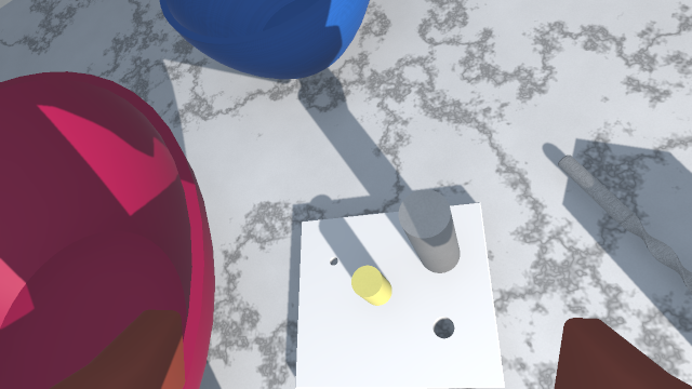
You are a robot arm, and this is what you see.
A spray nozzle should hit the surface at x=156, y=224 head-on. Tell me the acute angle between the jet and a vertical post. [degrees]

About 47 deg

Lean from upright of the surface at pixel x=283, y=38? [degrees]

About 4 deg

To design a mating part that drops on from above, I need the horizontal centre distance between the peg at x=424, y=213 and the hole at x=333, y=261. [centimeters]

About 5.2 cm

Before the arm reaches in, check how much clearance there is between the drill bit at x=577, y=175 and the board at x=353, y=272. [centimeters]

About 4.1 cm

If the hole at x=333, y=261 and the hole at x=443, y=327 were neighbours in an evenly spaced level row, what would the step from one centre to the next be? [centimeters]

About 6.1 cm

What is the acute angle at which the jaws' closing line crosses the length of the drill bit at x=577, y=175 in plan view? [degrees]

About 58 deg

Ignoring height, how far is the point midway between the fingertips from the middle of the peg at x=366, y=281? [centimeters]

About 3.9 cm

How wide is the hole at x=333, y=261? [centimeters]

About 0.4 cm

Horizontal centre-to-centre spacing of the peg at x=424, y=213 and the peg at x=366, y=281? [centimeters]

About 3.4 cm

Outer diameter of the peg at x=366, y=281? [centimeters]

About 1.4 cm

